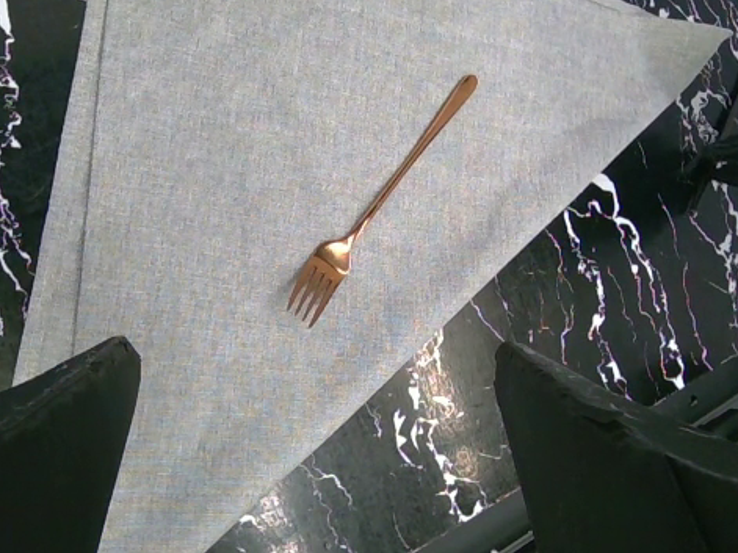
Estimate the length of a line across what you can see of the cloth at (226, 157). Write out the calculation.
Physical size: about 26.3 cm
Opposite edges: (88, 15), (414, 350)
Size in pixels = sqrt((414 - 88)^2 + (350 - 15)^2) = 467 px
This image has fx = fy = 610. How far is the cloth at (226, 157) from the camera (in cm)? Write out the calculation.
Depth = focal length * physical size / size in pixels = 610 * 26.3 / 467 = 34.4 cm
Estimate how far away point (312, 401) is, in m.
0.348
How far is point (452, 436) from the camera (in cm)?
38.8
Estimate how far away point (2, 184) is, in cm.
30.0
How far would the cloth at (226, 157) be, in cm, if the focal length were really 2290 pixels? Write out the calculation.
Depth = focal length * physical size / size in pixels = 2290 * 26.3 / 467 = 129.0 cm
